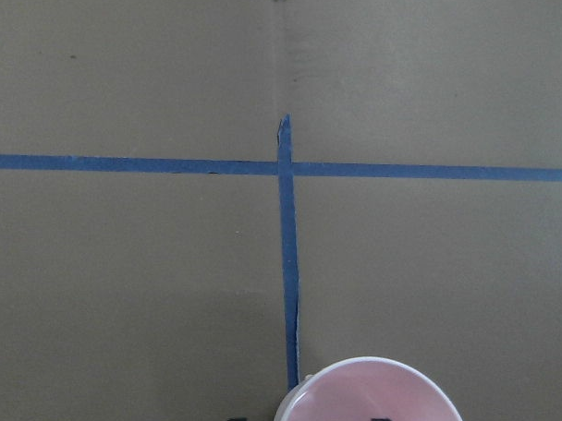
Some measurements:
[request] How far from the camera would you say the surface at 23,144 is in mm?
[reply] 264 mm
[request] The surface at 481,306 or the surface at 537,91, which one's closer?
[reply] The surface at 481,306
[request] Depth comparison between the surface at 482,317 and the surface at 152,376: which is farther?
[reply] The surface at 482,317
[request] Nearer to camera: the surface at 74,365, or the surface at 154,140?
[reply] The surface at 74,365
[request] Please estimate how far the surface at 154,140 lies from the surface at 152,376. Use mm.
[reply] 142 mm
